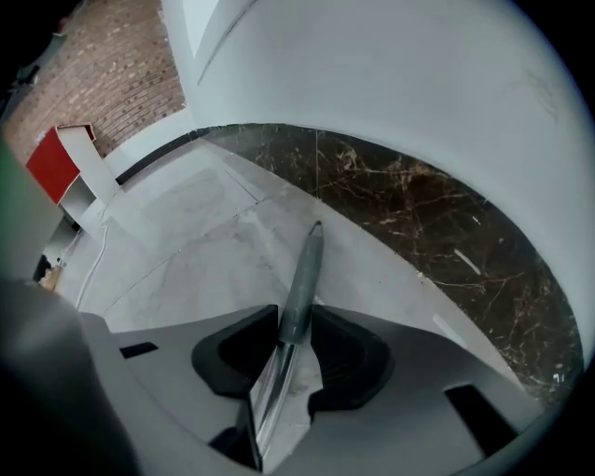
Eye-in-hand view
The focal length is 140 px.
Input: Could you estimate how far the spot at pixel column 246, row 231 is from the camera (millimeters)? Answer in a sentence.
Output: The camera's distance to the spot at pixel column 246, row 231 comes out to 171 millimeters.
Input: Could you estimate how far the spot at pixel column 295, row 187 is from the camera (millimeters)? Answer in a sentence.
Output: The camera's distance to the spot at pixel column 295, row 187 comes out to 217 millimeters.
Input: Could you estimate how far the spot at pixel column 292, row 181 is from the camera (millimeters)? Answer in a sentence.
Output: The camera's distance to the spot at pixel column 292, row 181 comes out to 218 millimeters.
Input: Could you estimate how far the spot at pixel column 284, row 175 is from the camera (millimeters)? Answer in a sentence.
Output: The camera's distance to the spot at pixel column 284, row 175 comes out to 224 millimeters.
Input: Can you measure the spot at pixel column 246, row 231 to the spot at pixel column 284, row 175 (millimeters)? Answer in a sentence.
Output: The vector from the spot at pixel column 246, row 231 to the spot at pixel column 284, row 175 has a length of 119 millimeters.
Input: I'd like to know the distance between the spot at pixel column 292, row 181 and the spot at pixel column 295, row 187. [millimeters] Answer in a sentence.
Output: The Euclidean distance from the spot at pixel column 292, row 181 to the spot at pixel column 295, row 187 measures 12 millimeters.
